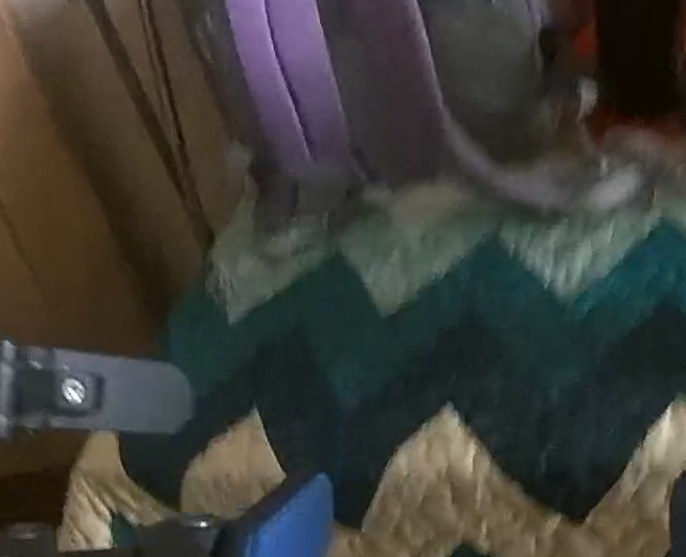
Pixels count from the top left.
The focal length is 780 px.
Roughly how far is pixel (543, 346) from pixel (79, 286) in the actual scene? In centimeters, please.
73.1 cm
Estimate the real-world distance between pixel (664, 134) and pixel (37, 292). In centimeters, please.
83.4 cm
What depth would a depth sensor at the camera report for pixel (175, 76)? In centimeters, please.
87.8 cm
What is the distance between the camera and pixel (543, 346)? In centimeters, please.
51.1 cm
